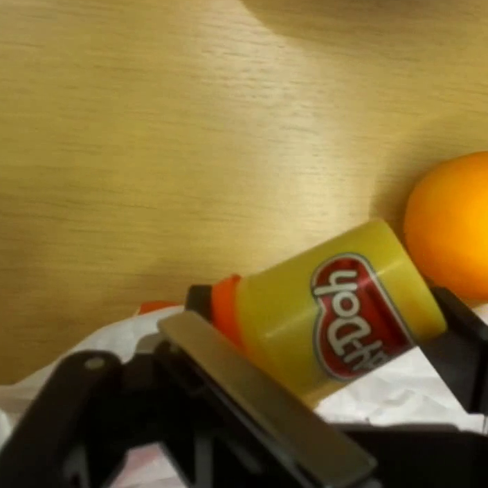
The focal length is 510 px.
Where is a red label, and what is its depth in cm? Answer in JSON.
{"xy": [360, 317], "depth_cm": 13.4}
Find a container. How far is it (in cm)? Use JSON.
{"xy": [327, 312], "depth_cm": 13.6}
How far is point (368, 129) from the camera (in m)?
0.284
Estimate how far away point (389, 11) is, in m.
0.283
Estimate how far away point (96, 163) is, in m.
0.263
